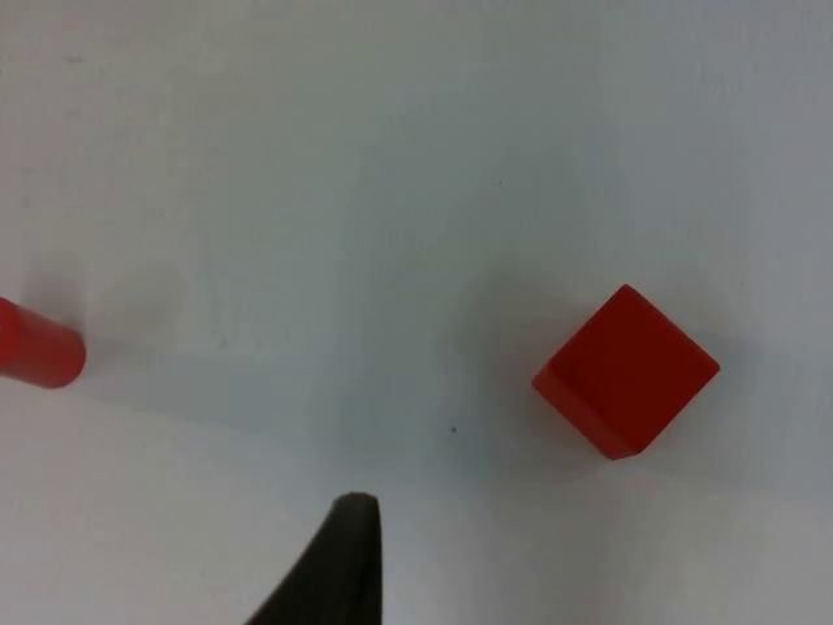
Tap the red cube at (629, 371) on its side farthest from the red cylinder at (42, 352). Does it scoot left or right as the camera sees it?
left

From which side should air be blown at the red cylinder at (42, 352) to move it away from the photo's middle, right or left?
right

